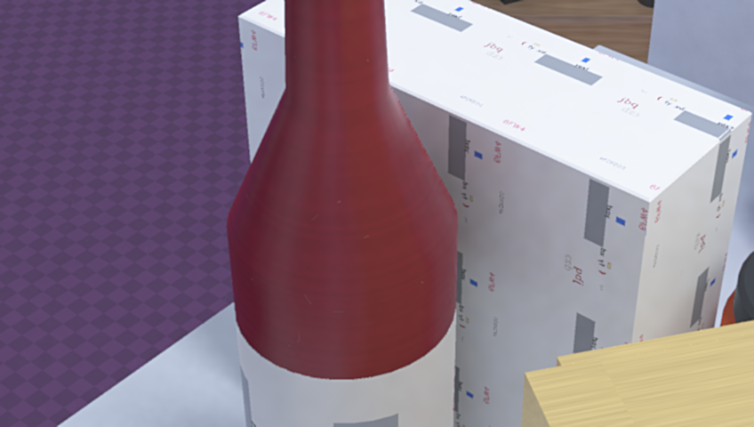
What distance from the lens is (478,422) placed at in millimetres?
553

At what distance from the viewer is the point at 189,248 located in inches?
87.75

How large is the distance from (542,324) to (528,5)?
1467mm

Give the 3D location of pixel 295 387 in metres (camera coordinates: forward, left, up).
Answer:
(0.469, 0.027, -0.057)

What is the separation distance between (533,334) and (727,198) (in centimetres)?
8.2

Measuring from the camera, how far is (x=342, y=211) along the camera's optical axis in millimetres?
434

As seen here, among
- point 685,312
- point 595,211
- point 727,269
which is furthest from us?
point 727,269

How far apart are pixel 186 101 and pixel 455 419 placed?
6.719ft

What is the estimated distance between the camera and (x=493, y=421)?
54.7 centimetres

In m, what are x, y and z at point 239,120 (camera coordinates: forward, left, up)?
(2.508, 0.240, 0.163)

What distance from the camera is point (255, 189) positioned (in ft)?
1.471

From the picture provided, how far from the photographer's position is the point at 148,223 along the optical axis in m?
2.280

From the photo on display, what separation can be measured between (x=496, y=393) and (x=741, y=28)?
48.2cm

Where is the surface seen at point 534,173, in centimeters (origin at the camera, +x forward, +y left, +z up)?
(46.6, -5.1, 1.3)

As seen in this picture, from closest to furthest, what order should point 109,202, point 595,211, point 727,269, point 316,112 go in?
point 316,112 < point 595,211 < point 727,269 < point 109,202

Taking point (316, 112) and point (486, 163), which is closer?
point (316, 112)

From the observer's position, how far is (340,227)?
1.427 feet

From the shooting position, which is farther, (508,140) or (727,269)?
(727,269)

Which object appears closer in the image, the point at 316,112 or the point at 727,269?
the point at 316,112

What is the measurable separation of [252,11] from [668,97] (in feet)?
0.514

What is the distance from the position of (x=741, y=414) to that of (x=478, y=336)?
8.61 inches

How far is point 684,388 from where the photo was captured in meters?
0.319

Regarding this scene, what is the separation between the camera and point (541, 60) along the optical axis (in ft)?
1.647
